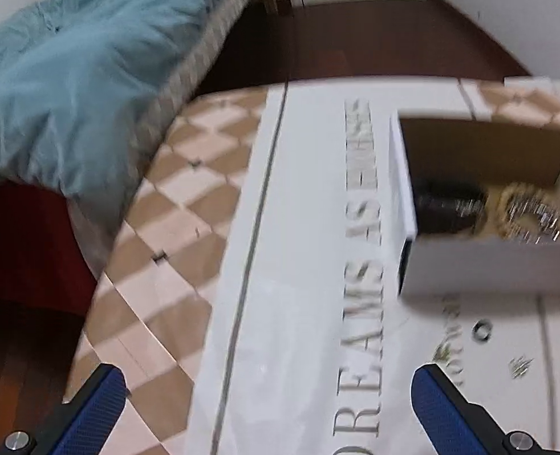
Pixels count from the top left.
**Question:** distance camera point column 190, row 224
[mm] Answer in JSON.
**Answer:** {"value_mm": 311}

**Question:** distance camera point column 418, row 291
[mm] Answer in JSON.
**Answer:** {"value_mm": 221}

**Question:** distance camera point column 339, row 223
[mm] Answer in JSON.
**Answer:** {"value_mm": 280}

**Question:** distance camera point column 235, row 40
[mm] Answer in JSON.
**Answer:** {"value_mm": 1791}

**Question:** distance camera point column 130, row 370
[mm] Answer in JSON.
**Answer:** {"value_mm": 231}

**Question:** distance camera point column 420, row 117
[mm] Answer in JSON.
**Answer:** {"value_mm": 244}

